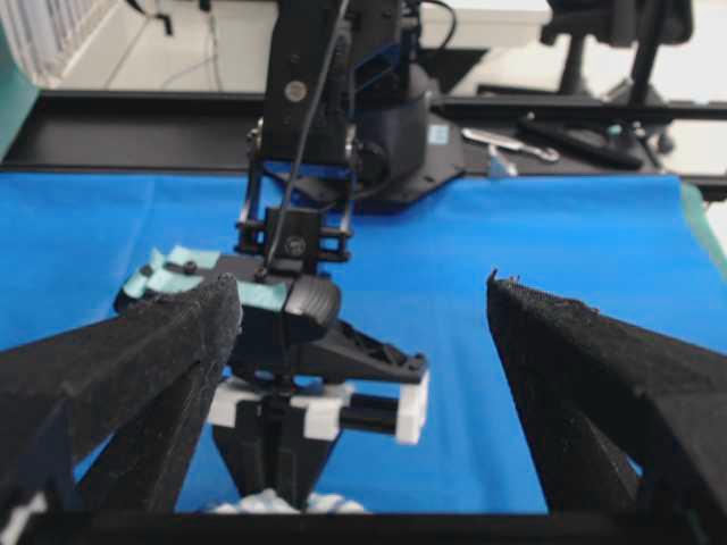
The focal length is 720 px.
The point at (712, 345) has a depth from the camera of 53.3 cm.
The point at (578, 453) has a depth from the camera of 12.8 cm.
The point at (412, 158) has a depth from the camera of 68.7 cm.
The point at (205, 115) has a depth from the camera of 83.9 cm.
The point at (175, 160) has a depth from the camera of 75.0 cm.
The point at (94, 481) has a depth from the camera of 12.5 cm.
